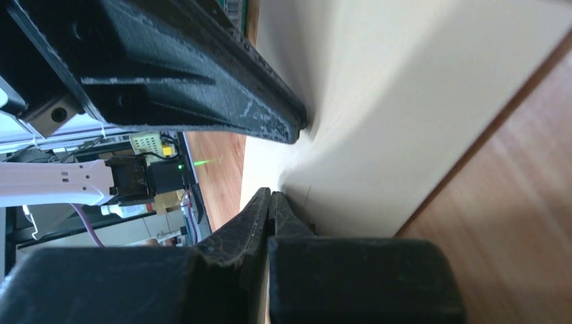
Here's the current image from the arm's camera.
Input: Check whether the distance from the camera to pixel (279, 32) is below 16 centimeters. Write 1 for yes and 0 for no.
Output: 1
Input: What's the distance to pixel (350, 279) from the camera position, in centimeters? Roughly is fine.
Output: Approx. 3 centimeters.
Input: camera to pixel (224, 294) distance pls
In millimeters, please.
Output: Approx. 51 millimeters.
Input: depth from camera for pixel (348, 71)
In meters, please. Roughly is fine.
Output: Approx. 0.09 meters.
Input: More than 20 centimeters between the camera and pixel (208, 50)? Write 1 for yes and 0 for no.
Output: 0
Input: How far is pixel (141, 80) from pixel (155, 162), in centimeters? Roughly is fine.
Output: Approx. 47 centimeters.
